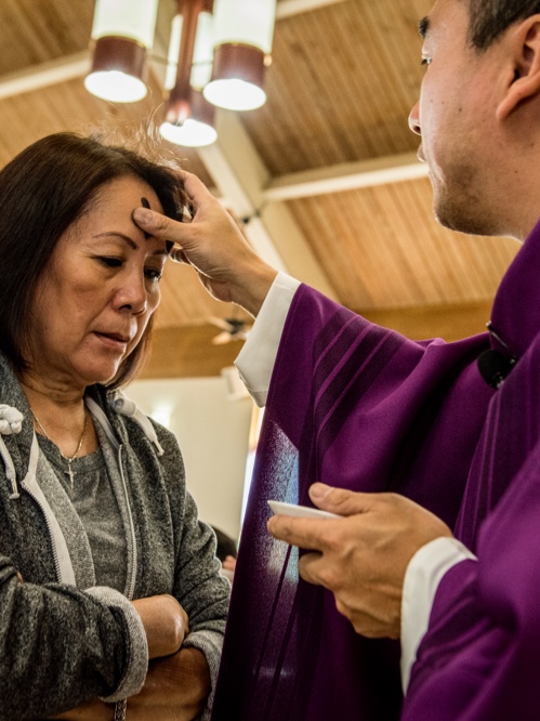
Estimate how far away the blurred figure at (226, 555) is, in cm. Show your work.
Edge pixels: (224, 532), (231, 584)
True size ≈ 22.0 cm
Size in pixels = √((231 - 224)² + (584 - 532)²) = 52 px
Focal length ≈ 990 px
Depth = focal length · true size / size in pixels = 990 · 22.0 / 52 = 418.8 cm
